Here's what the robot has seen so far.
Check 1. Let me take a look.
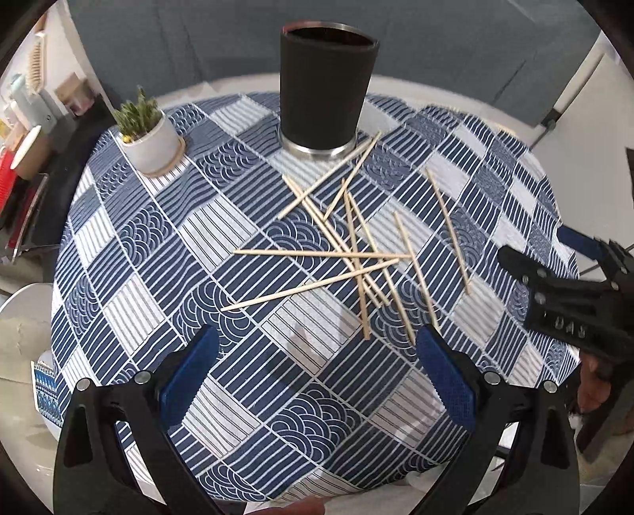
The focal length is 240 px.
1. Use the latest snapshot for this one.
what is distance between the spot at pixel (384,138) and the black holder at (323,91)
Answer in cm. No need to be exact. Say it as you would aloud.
Sixteen centimetres
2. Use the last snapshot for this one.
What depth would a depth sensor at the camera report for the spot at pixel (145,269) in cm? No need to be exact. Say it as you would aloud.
Twenty-four centimetres
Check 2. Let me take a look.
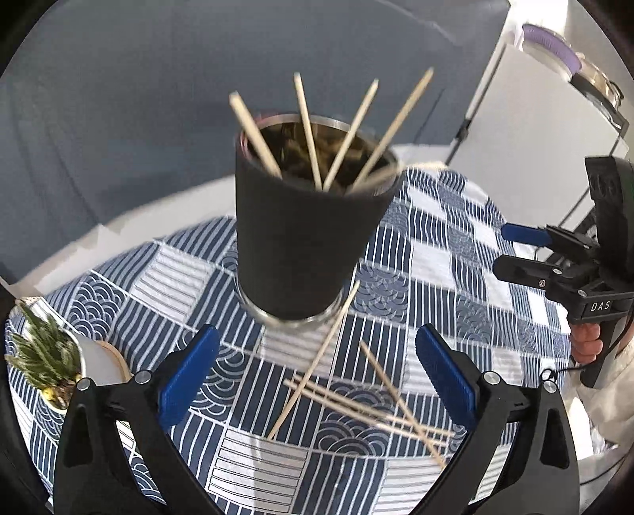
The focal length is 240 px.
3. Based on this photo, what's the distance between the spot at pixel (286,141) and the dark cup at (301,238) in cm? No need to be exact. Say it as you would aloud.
Eight centimetres
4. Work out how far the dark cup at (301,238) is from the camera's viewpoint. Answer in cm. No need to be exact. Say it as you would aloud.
Fourteen centimetres
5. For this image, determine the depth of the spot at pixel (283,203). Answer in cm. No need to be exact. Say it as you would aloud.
Twelve centimetres
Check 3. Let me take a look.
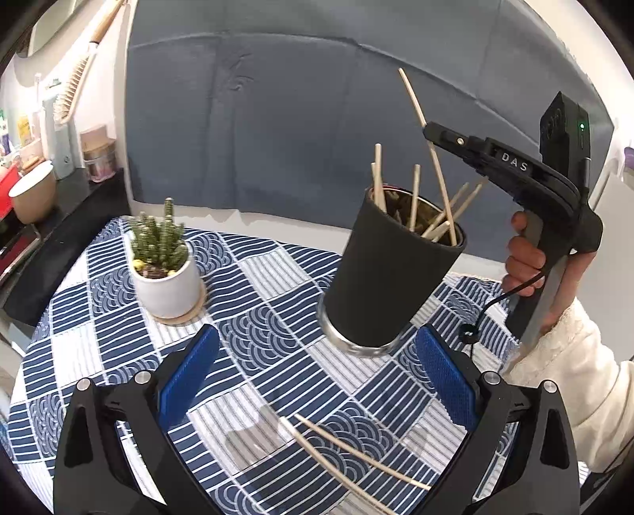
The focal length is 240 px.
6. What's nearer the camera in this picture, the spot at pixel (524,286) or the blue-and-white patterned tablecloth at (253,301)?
The spot at pixel (524,286)
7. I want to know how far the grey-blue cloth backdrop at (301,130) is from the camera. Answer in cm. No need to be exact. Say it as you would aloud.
Thirty-three centimetres
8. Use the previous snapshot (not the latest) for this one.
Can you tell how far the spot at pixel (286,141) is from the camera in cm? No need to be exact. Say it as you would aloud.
Seventeen centimetres
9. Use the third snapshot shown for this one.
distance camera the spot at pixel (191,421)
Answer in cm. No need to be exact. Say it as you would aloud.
Sixteen centimetres
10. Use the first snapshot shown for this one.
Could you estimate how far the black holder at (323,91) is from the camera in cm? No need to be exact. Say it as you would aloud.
Twenty-one centimetres
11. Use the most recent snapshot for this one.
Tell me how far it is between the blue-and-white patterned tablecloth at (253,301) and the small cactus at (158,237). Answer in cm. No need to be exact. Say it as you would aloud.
Fourteen centimetres
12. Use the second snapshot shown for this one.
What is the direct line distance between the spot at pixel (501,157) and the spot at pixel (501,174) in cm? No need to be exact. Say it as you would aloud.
Six centimetres
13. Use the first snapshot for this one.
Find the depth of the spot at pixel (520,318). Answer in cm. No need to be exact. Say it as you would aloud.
Twenty-five centimetres
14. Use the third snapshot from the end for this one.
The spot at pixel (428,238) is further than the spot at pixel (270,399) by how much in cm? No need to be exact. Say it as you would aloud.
Seven centimetres
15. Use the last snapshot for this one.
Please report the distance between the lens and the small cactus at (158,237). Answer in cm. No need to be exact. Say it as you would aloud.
Nineteen centimetres
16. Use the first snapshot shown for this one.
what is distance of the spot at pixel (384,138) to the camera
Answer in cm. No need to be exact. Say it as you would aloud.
Thirty-three centimetres
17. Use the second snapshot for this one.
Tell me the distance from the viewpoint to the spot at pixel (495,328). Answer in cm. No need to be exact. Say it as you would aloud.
Twenty-nine centimetres
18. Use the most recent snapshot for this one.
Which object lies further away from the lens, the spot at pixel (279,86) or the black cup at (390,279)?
The spot at pixel (279,86)
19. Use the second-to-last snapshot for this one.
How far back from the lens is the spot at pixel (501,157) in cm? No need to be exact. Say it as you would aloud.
Fifty-nine centimetres
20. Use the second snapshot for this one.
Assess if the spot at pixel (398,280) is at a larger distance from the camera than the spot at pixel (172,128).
Yes
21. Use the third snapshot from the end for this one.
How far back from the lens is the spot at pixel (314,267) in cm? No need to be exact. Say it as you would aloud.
Twenty-six centimetres
